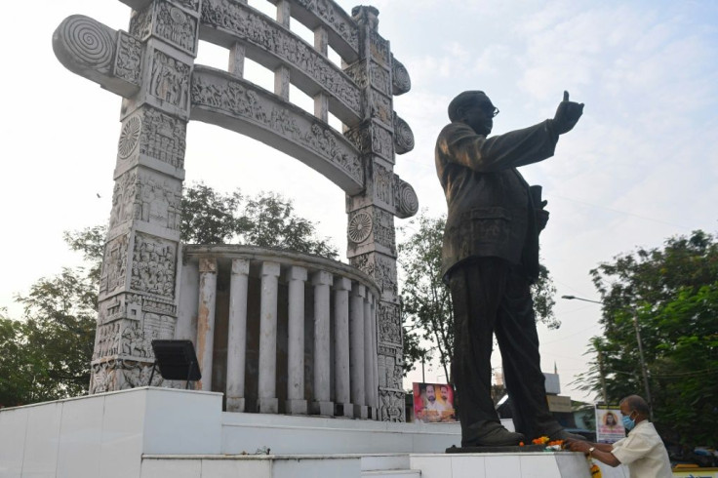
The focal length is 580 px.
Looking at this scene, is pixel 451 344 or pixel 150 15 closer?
pixel 150 15

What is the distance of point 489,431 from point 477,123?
2734 mm

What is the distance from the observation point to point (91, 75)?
8992 mm

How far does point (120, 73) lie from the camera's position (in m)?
9.06

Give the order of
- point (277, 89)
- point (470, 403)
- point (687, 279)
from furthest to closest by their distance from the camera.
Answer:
point (687, 279)
point (277, 89)
point (470, 403)

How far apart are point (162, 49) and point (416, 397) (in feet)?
53.2

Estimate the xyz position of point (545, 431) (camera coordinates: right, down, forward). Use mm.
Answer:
(1474, 1520, 4566)

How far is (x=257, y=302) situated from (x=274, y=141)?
3501 millimetres

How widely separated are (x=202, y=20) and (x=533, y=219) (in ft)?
26.0

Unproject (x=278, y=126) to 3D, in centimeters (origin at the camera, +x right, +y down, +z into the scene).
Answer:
(-160, -224, 1152)

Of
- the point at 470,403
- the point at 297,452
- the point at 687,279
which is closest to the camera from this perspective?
the point at 470,403

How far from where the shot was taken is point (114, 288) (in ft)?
27.7

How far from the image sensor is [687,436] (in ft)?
50.6

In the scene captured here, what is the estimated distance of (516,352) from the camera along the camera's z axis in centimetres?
491

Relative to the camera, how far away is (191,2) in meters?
10.3

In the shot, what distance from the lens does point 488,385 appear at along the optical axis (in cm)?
470

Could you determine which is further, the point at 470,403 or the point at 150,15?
the point at 150,15

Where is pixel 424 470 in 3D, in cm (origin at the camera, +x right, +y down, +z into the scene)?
(52, 182, 454)

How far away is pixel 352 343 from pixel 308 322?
1.01 metres

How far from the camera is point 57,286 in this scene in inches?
864

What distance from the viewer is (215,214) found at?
23344 mm

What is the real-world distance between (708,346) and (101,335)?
539 inches

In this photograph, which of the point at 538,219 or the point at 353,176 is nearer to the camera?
the point at 538,219
